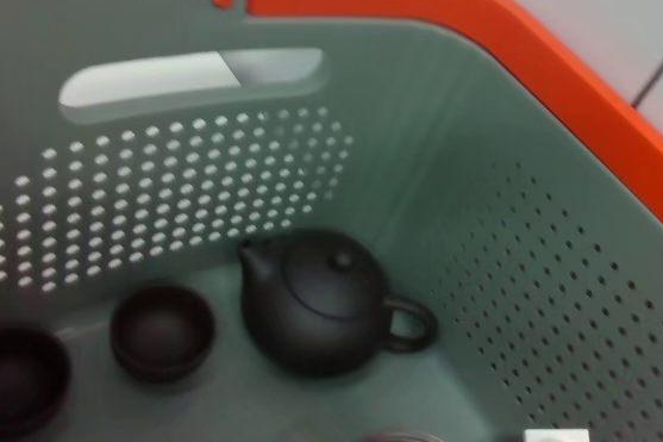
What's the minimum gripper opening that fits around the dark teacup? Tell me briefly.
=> Close to 4.7 centimeters.
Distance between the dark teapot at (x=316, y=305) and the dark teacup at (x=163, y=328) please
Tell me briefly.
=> 7.6 centimeters or so.
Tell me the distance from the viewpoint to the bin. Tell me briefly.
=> That's 34.0 centimeters.
